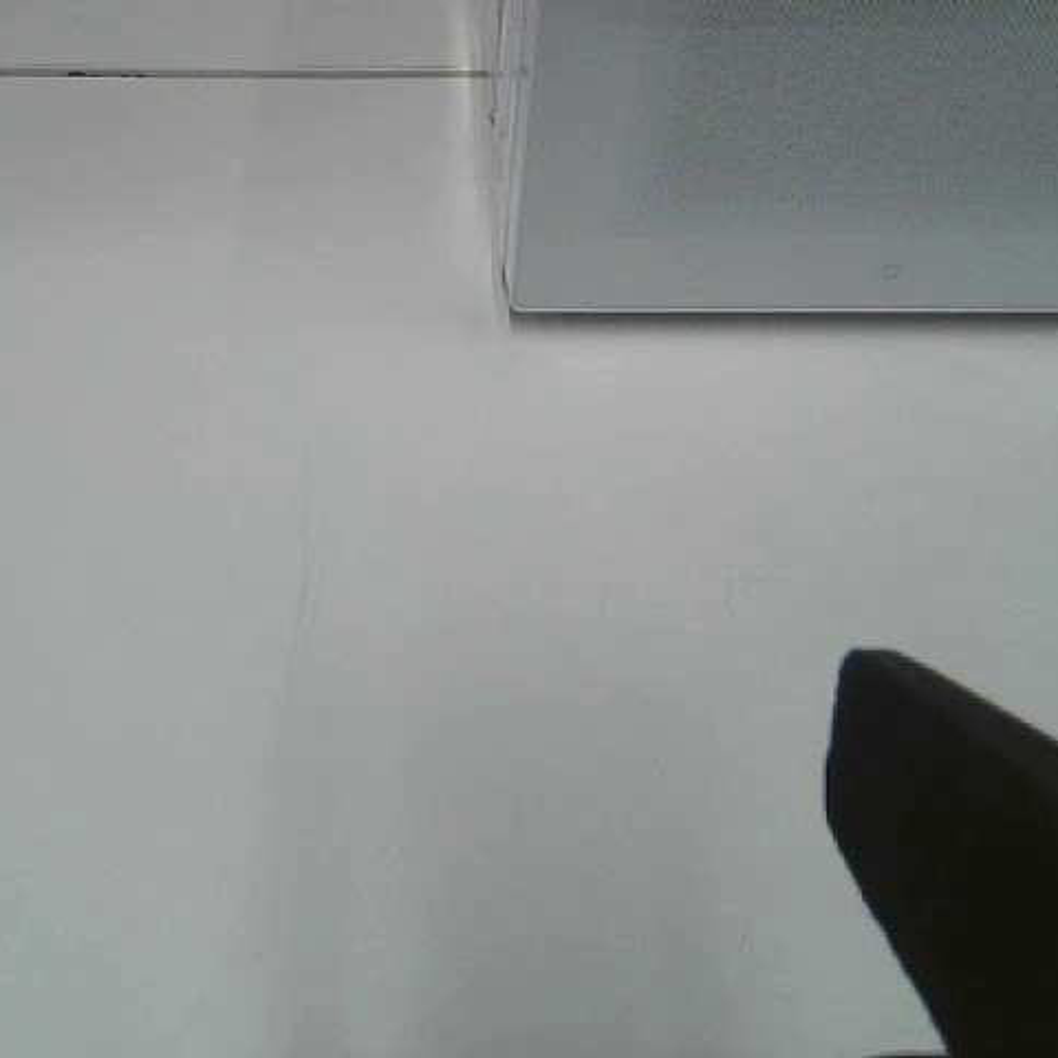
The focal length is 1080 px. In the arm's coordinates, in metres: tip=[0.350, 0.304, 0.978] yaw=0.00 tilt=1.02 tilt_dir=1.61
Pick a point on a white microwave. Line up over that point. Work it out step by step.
White microwave: pixel (708, 155)
Going straight down, the gripper lands: below the picture
Gap right in the picture: about 0.123 m
Gap up in the picture: about 0.343 m
Picture right, in the arm's axes = (cos(yaw), sin(yaw)) = (cos(0.00), sin(0.00)) = (1.000, 0.000)
Picture up, in the arm's axes = (-sin(yaw), cos(yaw)) = (0.000, 1.000)
Move = gap right * picture right + gap up * picture up = 0.123 * (1.000, 0.000) + 0.343 * (0.000, 1.000) = (0.123, 0.343) m
Goal = tip + move = (0.350, 0.304) + (0.123, 0.343) = (0.473, 0.647) m
Distance to move = sqrt(0.123^2 + 0.343^2) = 0.364 m
Lined up already (within 0.02 m)? 0.364 >= 0.02, so no
